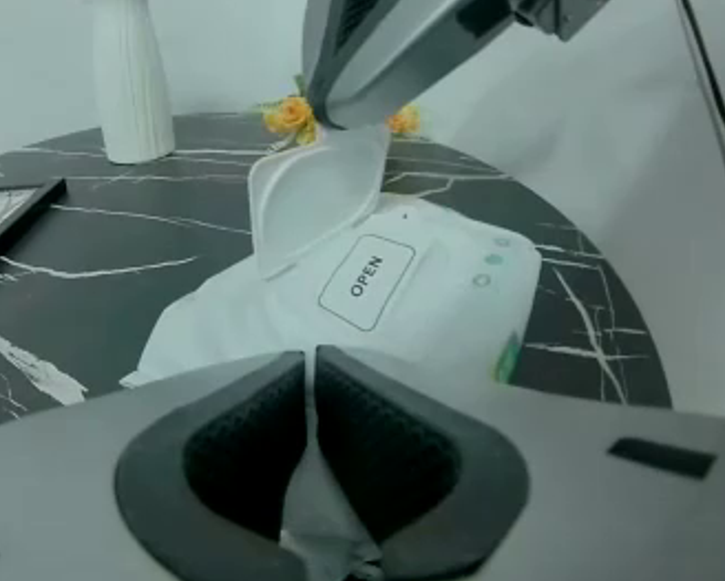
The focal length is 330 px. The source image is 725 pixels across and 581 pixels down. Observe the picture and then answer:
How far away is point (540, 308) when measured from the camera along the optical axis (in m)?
0.21

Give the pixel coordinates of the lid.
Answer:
[321, 188]

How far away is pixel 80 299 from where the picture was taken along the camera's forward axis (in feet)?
0.54

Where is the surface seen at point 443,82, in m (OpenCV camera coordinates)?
(0.128, -0.294, 0.420)

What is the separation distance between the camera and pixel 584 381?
0.552 ft

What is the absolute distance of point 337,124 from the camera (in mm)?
109

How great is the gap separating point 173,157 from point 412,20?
0.38 meters

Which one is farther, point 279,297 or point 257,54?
point 257,54

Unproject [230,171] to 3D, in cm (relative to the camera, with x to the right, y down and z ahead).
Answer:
(-14.5, -12.8, 32.9)

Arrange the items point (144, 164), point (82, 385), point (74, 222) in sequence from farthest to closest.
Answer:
point (144, 164) > point (74, 222) > point (82, 385)

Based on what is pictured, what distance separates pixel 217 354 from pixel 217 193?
21.8 cm

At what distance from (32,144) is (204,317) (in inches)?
23.28

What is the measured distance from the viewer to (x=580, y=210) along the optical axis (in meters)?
0.39

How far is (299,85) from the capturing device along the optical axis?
1.311 ft

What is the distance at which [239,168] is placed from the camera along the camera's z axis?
0.34 meters

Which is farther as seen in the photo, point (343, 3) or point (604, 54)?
point (604, 54)

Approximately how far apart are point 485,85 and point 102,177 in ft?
1.65

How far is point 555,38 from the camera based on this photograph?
0.981 feet
